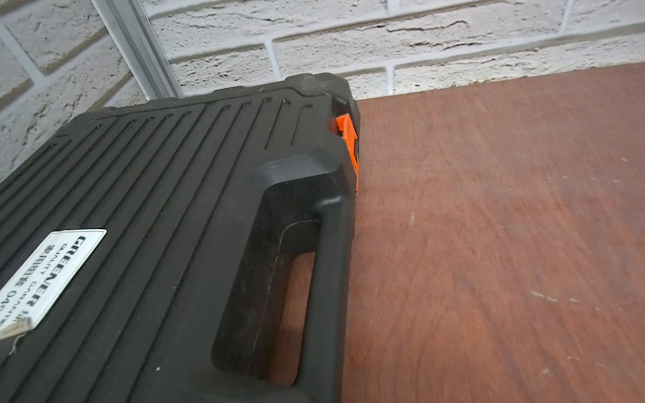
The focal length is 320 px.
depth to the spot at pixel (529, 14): 13.9 in
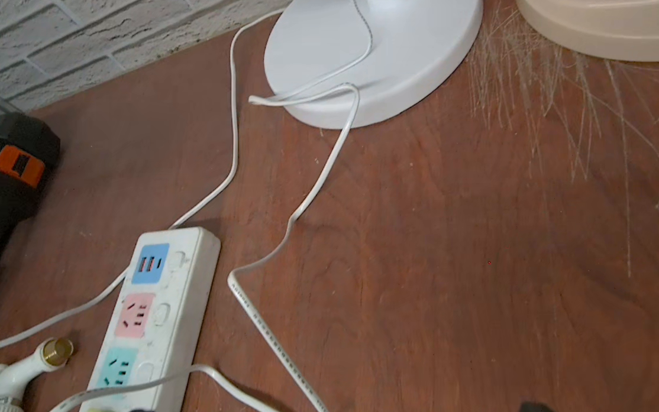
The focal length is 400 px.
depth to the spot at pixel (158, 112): 20.5 in
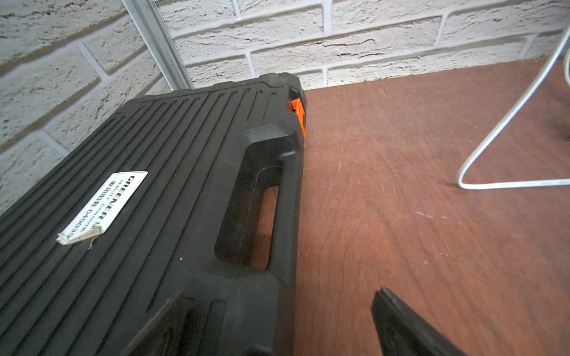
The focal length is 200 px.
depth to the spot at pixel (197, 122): 8.5 in
